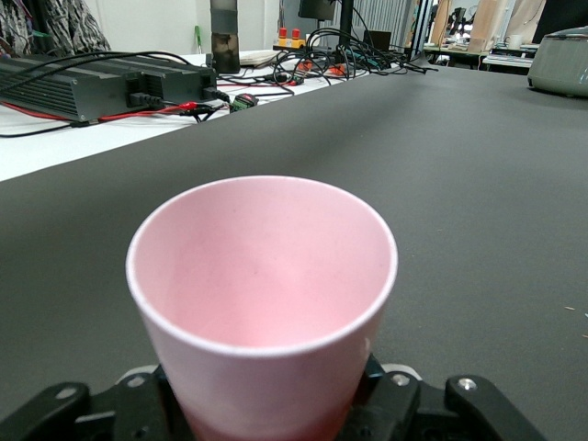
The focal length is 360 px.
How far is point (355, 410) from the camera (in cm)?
9.1
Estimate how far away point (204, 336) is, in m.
0.132
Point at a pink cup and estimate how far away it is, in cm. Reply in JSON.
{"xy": [260, 276], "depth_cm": 13.8}
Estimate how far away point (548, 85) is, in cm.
97.8
